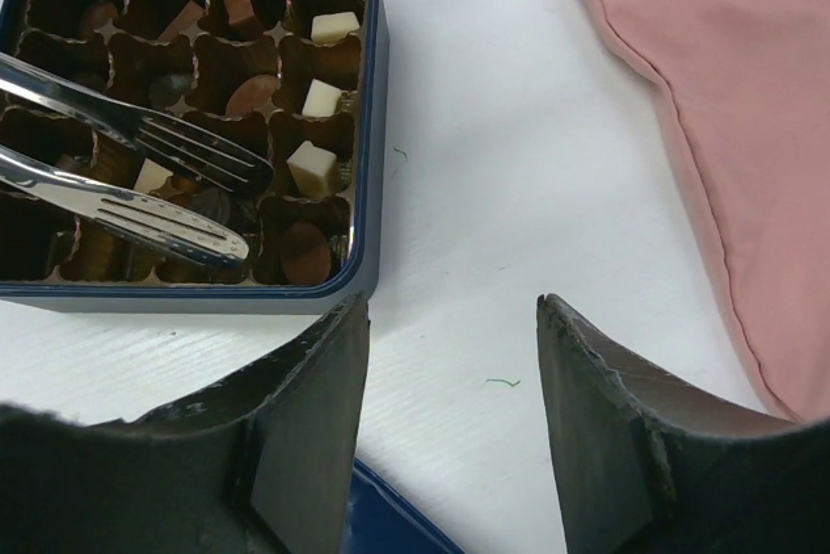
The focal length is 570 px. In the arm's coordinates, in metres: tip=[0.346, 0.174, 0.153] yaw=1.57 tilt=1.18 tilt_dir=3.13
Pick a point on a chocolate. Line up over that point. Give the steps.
Chocolate: pixel (303, 244)
Spot straight below the gripper: (445, 356)
Offset right in the image ≈ -0.070 m
Offset up in the image ≈ 0.052 m
Image right, in the arm's axes = (cos(yaw), sin(yaw)) = (cos(1.57), sin(1.57)) = (0.001, 1.000)
Image up, in the arm's axes = (-sin(yaw), cos(yaw)) = (-1.000, 0.001)
Move = offset right · image right + offset up · image up = -0.070 · (0.001, 1.000) + 0.052 · (-1.000, 0.001) = (-0.052, -0.070) m
Target = tip + move = (0.346, 0.174) + (-0.052, -0.070) = (0.294, 0.104) m
Length of the move = √((-0.052)² + (-0.070)²) = 0.087 m
Lined up to begin with (within 0.02 m)? 0.087 ≥ 0.02, so no
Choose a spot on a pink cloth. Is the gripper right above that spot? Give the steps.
Pink cloth: pixel (817, 34)
Spot straight below the gripper: (445, 356)
Offset right in the image ≈ 0.197 m
Offset up in the image ≈ 0.166 m
Image right, in the arm's axes = (cos(yaw), sin(yaw)) = (cos(1.57), sin(1.57)) = (0.001, 1.000)
Image up, in the arm's axes = (-sin(yaw), cos(yaw)) = (-1.000, 0.001)
Move = offset right · image right + offset up · image up = 0.197 · (0.001, 1.000) + 0.166 · (-1.000, 0.001) = (-0.166, 0.197) m
Target = tip + move = (0.346, 0.174) + (-0.166, 0.197) = (0.180, 0.371) m
Length of the move = √((-0.166)² + 0.197²) = 0.258 m
Lined up (within 0.02 m)? 0.258 ≥ 0.02, so no
